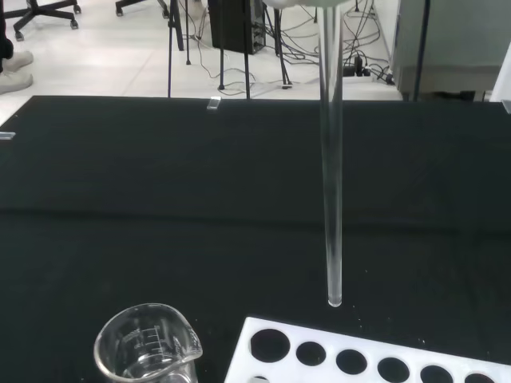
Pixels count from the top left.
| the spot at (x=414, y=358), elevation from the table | 88 mm |
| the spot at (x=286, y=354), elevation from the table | 84 mm |
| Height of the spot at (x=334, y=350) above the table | 88 mm |
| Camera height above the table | 393 mm |
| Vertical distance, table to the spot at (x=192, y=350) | 89 mm |
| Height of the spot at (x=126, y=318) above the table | 90 mm |
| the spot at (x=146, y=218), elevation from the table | 0 mm |
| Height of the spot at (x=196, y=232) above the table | 0 mm |
